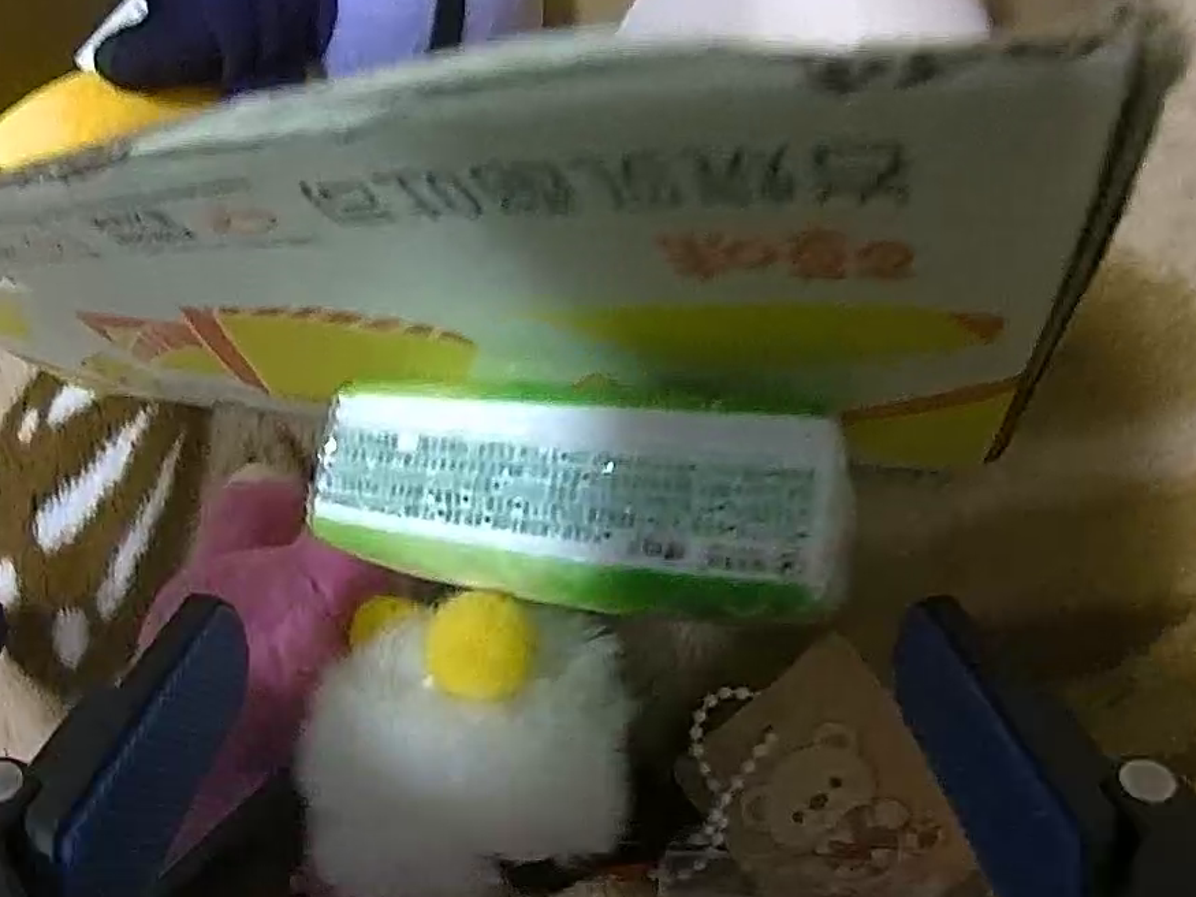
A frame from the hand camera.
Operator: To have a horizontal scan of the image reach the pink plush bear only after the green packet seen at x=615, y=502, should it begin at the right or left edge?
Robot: Right
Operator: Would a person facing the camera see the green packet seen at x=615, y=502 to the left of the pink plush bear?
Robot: Yes
